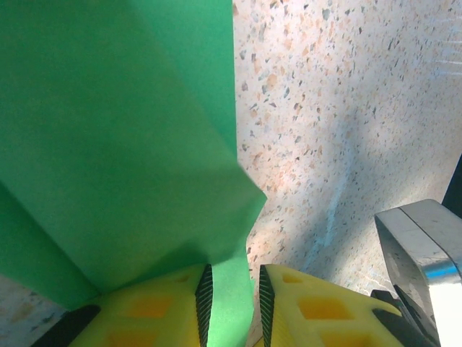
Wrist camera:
Question: How far must the arm move sideways so the gripper is aligned with the paper @ <130, 144>? Roughly is fine. Spell it out.
Answer: Left two centimetres

Question: Would you say the end effector should go up or down, in its camera view, to point directly at the paper @ <130, 144>?
Answer: Up

